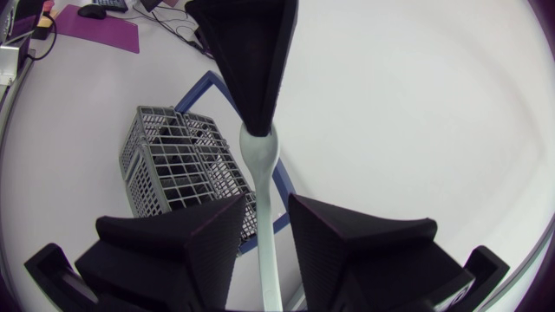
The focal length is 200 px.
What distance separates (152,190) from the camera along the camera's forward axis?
196 millimetres

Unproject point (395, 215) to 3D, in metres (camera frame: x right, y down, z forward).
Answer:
(0.465, 0.258, 0.593)

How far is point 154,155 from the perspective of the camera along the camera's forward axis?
0.647ft

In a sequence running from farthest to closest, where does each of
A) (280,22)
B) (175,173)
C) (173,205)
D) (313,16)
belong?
(313,16)
(175,173)
(173,205)
(280,22)

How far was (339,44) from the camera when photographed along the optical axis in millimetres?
727

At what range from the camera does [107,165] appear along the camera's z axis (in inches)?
9.38

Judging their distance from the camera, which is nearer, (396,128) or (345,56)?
(396,128)

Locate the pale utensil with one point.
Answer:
(265, 186)

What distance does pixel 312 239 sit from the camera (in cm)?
6.5

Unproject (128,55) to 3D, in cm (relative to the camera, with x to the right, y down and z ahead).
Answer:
(-41.1, -26.4, 42.3)

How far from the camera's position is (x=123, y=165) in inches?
9.84

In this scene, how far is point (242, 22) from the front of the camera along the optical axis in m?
0.121

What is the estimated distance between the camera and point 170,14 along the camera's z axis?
910mm

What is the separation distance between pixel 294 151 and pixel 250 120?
0.675 m

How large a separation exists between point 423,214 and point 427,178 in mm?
134

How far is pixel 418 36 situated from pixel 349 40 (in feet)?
1.045

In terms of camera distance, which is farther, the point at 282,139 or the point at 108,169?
the point at 282,139

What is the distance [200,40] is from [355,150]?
966 mm
